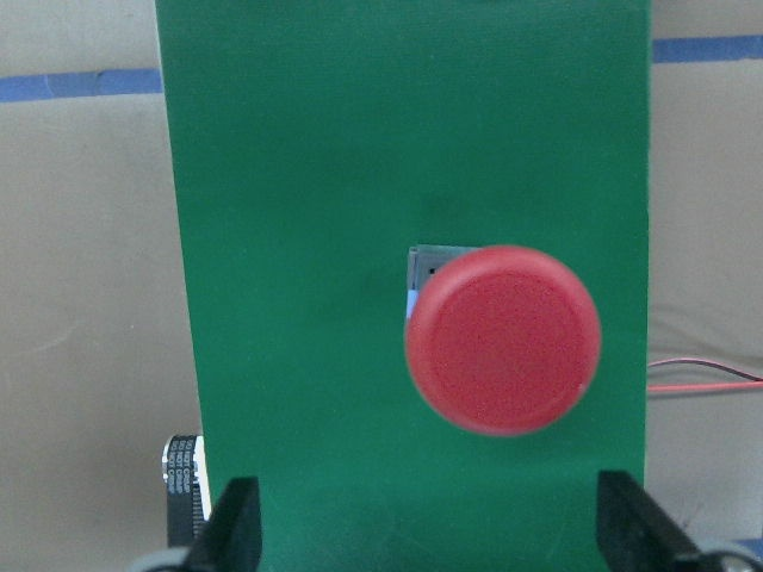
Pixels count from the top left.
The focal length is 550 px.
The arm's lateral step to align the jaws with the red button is 1.9cm right.
